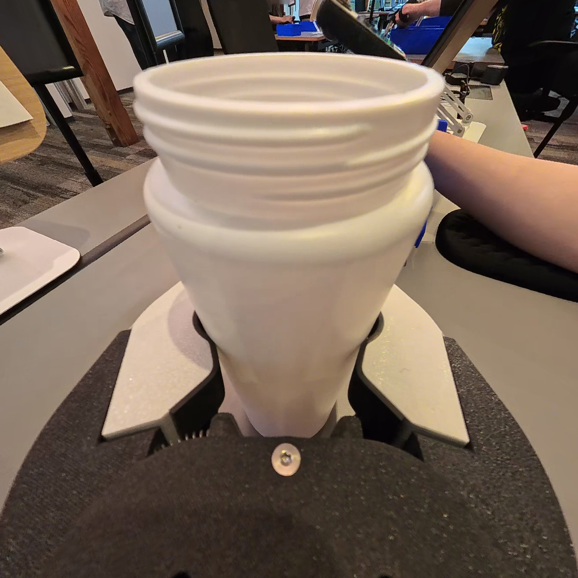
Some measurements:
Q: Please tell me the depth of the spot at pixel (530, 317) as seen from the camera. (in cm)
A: 25 cm.
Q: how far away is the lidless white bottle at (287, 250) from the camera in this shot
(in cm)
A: 5 cm.
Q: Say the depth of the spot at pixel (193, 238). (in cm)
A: 5 cm.
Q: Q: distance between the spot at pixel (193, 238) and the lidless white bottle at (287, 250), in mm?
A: 19 mm.
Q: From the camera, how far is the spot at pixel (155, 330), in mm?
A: 86 mm.
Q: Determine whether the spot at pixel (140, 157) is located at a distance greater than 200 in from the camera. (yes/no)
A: No.
